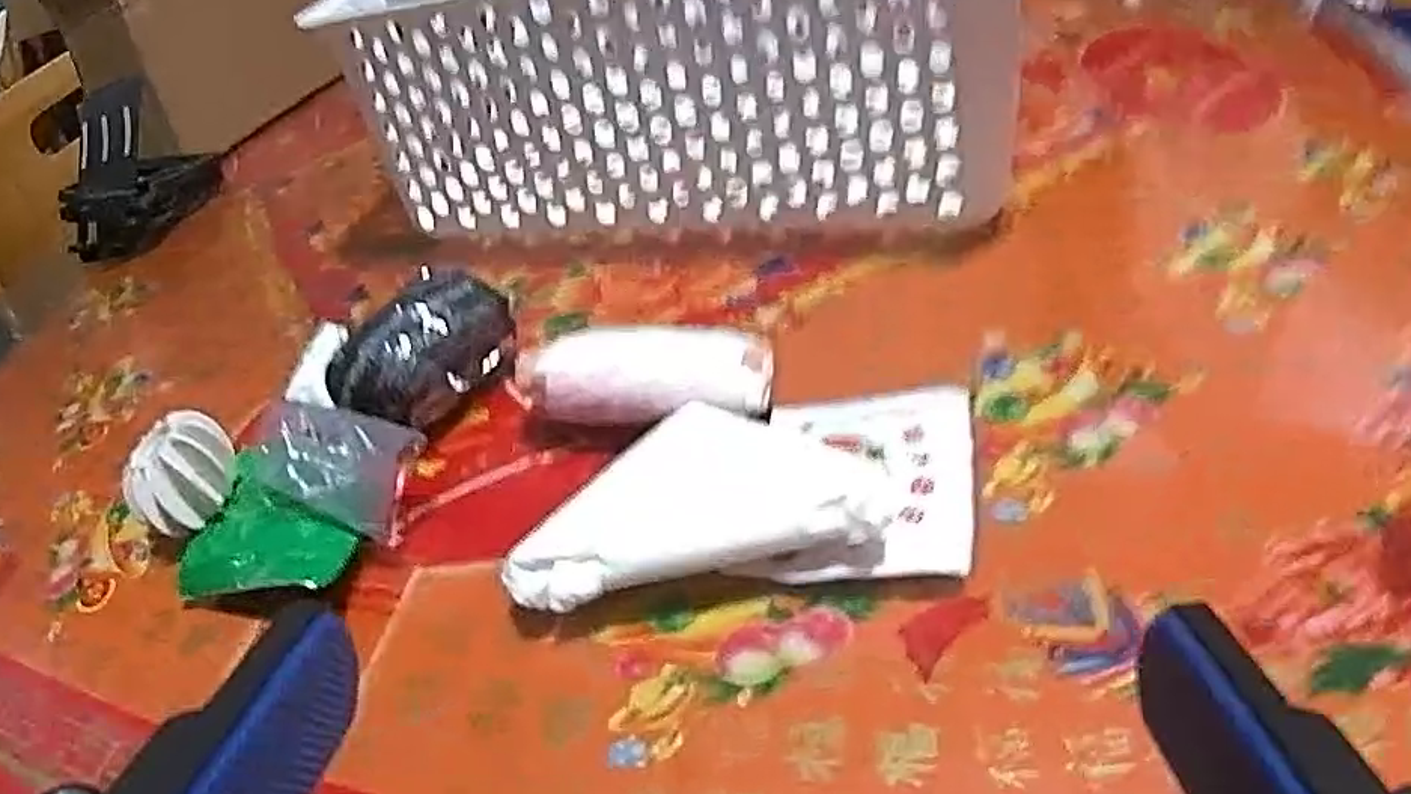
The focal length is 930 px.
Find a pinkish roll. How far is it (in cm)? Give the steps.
Location: (643, 374)
Edge pixels: (512, 381), (773, 372)
Size in the image = √((773 − 512)² + (381 − 372)²) = 261 px
Actual size ≈ 8.0 cm
Depth = focal length × actual size ÷ size in the image = 930 × 8.0 ÷ 261 = 28.5 cm
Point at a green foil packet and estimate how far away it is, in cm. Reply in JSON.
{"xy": [259, 547], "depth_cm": 24.9}
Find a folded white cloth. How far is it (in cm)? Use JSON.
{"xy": [743, 509], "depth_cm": 22.6}
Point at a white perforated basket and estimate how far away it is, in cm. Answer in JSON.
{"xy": [697, 89], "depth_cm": 31.9}
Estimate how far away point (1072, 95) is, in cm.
44.7
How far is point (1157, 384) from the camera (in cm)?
27.2
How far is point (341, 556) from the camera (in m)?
0.244
